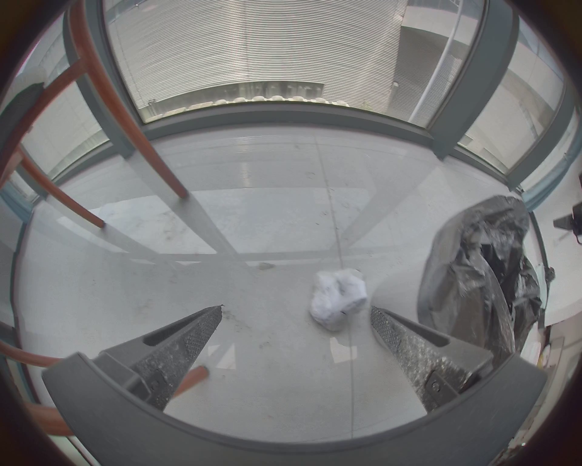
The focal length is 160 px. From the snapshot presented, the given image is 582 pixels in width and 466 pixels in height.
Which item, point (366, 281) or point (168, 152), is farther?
point (168, 152)

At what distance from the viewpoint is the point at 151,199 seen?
0.345 meters

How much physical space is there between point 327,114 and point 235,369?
778mm

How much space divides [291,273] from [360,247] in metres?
0.165

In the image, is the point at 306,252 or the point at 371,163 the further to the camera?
the point at 371,163

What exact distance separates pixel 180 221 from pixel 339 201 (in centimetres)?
39.1

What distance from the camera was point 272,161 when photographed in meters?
0.422

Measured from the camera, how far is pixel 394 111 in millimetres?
517

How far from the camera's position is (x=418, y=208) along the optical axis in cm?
40.2

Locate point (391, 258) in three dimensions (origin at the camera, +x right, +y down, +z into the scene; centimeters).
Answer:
(23.7, 5.8, 33.3)

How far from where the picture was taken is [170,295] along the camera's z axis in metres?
0.262

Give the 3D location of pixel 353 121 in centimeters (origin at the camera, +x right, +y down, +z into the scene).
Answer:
(24.4, -44.2, 51.7)

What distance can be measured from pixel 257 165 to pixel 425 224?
0.516 m

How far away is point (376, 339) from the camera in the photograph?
0.262 meters

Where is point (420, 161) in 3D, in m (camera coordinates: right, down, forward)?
(0.543, -0.304, 0.512)

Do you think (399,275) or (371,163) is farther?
(371,163)

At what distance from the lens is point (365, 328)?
10.66 inches

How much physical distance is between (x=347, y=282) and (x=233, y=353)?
0.783 feet

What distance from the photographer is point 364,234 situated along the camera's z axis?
35.2cm

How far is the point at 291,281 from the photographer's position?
30.0 cm

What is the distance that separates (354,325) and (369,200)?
0.310 metres
